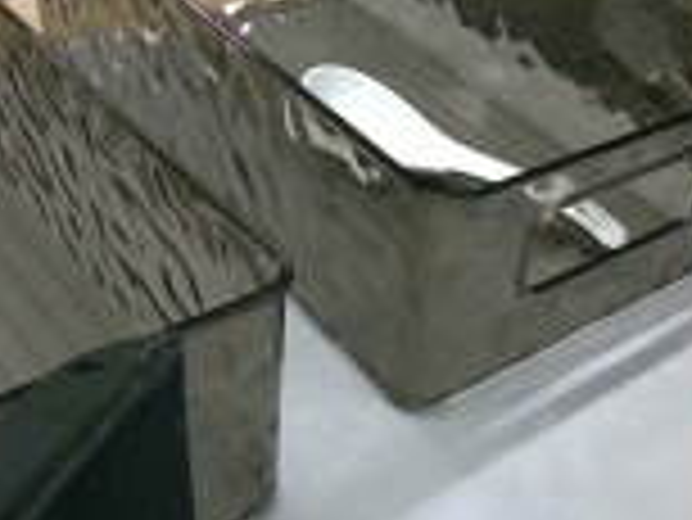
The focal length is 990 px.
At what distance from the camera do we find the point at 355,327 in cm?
29.0

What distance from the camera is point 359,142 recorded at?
0.254 m

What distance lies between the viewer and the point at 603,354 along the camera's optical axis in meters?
0.308

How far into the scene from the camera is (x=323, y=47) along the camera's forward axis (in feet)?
1.511

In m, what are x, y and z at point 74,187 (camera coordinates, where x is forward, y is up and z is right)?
(0.303, 0.021, -0.078)

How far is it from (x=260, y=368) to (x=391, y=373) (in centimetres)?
7.2

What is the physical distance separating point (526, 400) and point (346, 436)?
0.057 metres

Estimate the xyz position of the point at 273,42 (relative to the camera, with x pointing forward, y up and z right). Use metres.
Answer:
(0.459, 0.098, -0.031)

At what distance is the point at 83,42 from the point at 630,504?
26.9 centimetres

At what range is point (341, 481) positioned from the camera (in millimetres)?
263

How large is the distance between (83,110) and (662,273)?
0.189 meters

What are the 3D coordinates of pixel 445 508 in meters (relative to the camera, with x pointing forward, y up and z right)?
(0.257, -0.066, 0.027)

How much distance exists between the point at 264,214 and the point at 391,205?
0.240ft

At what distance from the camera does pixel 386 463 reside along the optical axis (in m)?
0.269

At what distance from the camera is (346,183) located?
0.872ft

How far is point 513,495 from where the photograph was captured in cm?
26.1

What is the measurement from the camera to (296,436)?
10.85 inches
